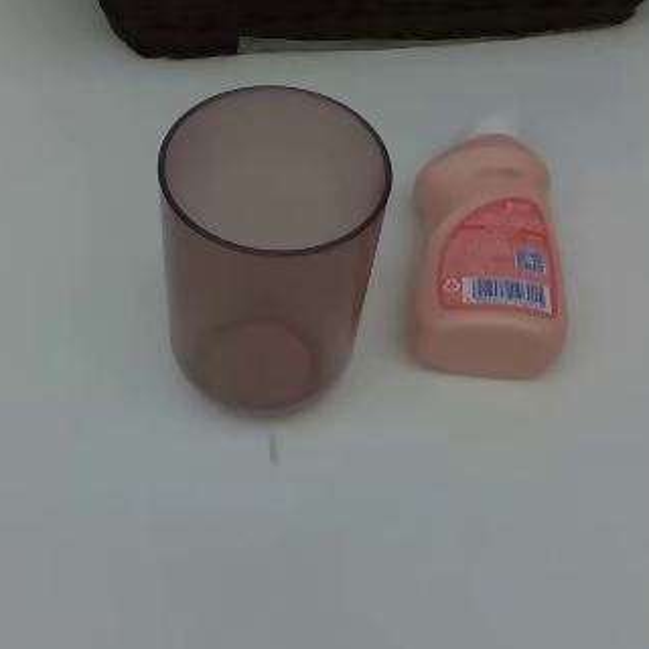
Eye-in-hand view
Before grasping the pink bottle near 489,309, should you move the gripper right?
yes
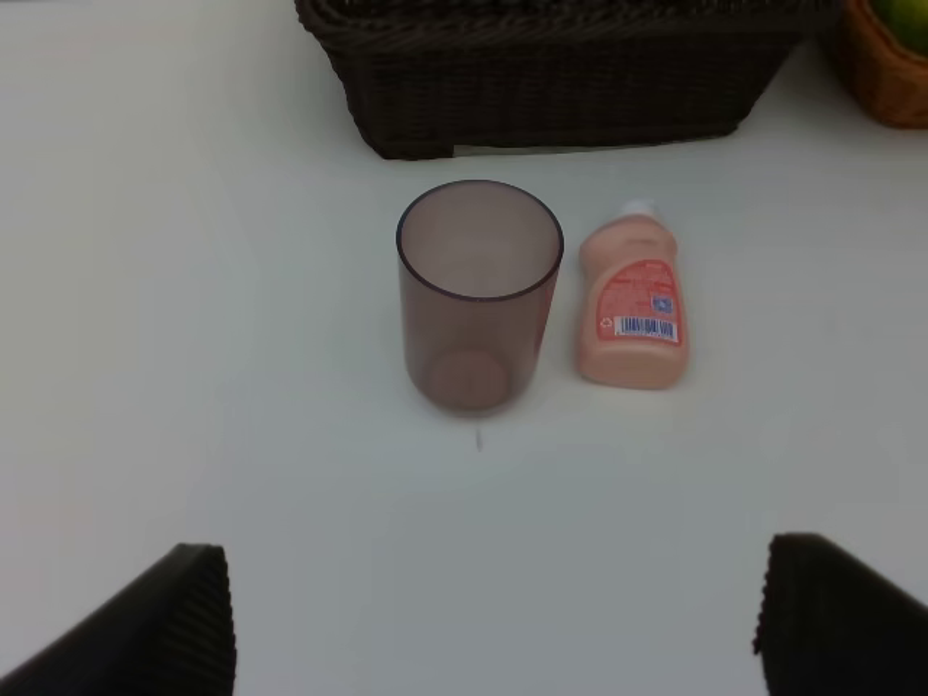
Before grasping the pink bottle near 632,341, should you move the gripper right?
yes
